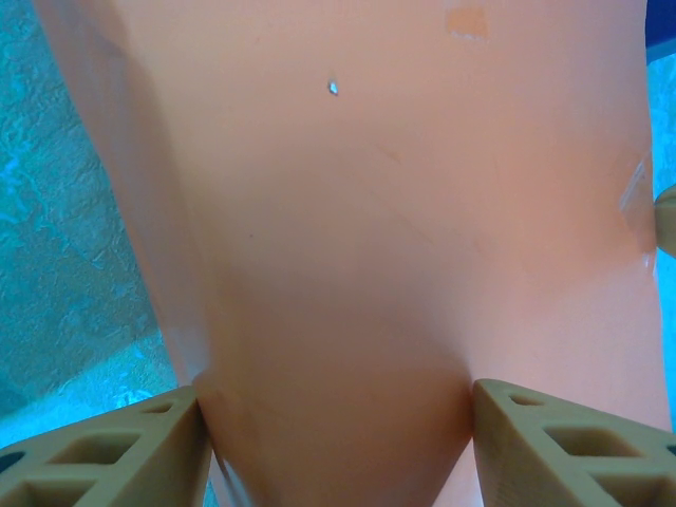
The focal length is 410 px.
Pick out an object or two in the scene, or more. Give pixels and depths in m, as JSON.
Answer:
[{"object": "paper", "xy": [401, 211], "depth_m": 0.087}]

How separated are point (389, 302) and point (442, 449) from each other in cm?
3.8

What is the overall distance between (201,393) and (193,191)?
4.3cm

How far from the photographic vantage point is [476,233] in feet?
0.330

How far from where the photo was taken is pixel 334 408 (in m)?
0.081

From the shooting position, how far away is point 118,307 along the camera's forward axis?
0.110m

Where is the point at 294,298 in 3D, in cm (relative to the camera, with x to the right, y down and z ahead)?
(-0.7, 0.9, 7.7)

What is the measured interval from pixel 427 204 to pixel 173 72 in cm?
5.6

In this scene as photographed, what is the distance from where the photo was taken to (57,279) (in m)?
0.102

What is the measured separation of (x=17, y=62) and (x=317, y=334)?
9.4 centimetres

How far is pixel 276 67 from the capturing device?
0.073 metres

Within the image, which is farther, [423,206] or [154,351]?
[154,351]

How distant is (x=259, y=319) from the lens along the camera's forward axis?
0.074 metres

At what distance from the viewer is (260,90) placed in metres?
0.072

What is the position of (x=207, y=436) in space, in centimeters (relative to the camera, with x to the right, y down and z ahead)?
(-2.7, 4.0, 8.9)

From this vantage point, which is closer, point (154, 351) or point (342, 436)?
point (342, 436)

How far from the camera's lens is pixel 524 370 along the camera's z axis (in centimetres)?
11.4
